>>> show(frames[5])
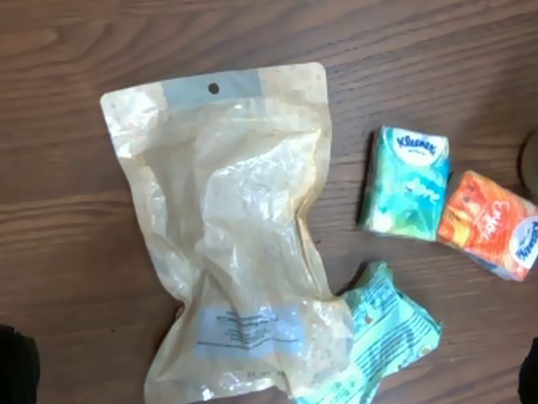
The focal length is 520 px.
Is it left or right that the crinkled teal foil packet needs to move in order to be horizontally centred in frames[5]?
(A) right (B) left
B
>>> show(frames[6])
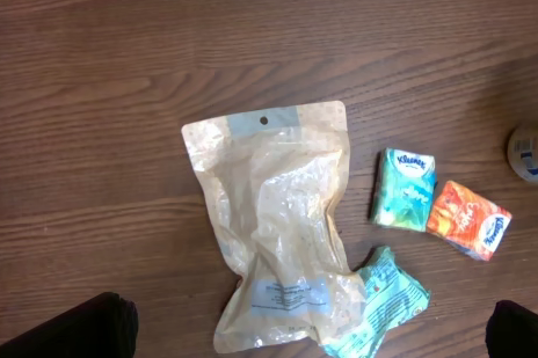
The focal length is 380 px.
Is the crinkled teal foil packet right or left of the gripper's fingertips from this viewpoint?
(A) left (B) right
B
